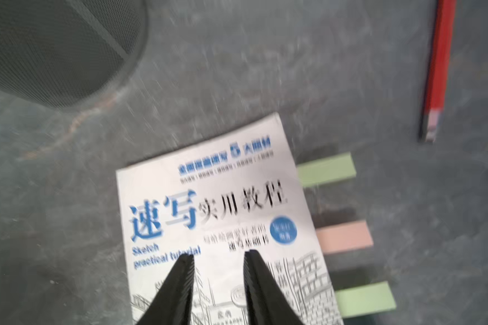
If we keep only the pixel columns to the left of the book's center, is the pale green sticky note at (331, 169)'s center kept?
No
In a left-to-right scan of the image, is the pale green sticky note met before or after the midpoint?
After
